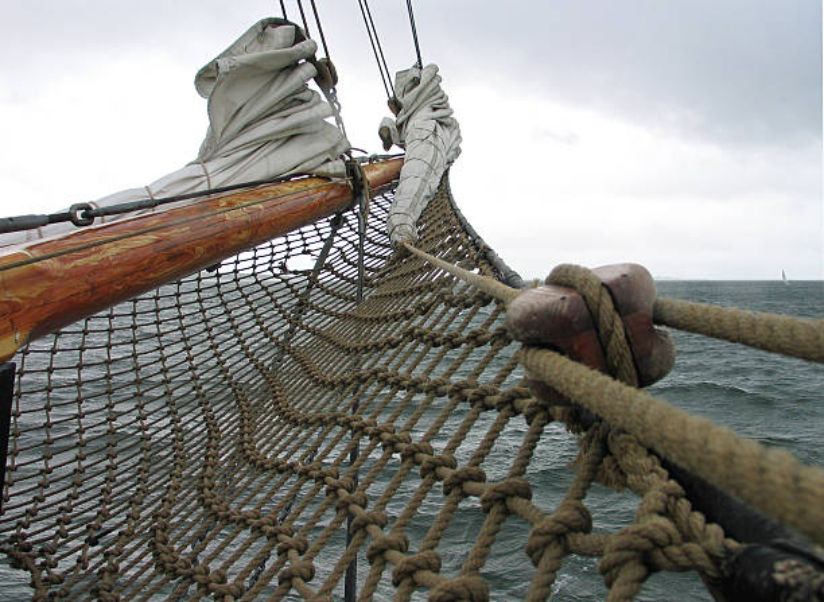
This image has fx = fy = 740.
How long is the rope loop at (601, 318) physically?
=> about 4.7 inches
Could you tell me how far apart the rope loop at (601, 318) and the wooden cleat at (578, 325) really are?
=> about 0.8 inches
